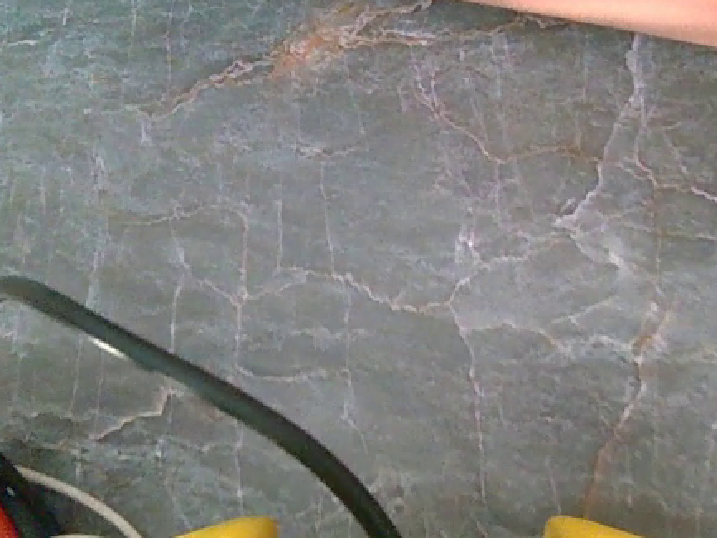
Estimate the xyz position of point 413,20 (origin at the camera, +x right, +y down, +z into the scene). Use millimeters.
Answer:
(11, -47, 124)

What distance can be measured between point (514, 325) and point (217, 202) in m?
0.06

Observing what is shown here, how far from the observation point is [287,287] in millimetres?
122

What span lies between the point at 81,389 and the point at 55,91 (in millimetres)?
68

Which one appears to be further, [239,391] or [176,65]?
[176,65]

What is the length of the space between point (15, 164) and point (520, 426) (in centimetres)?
12.4

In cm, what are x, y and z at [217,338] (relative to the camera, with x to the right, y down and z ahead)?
(-2.7, 1.3, 12.5)

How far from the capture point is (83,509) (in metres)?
0.13

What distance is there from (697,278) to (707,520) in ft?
0.12

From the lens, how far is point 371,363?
0.11m

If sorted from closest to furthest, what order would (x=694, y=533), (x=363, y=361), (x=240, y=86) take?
(x=694, y=533) < (x=363, y=361) < (x=240, y=86)

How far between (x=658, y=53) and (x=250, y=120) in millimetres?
76

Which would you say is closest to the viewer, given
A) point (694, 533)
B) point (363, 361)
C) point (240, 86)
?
point (694, 533)

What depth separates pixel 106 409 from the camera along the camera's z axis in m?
0.13

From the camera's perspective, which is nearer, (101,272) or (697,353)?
(697,353)

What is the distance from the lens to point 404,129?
120mm

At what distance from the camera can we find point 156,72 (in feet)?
0.47

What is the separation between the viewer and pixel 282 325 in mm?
121

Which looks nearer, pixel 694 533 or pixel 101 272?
pixel 694 533

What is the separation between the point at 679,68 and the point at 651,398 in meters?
0.06

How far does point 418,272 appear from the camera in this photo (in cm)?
11.4

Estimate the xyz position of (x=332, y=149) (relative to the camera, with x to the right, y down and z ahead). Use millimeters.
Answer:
(-5, -22, 125)

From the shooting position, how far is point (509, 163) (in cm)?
11.2
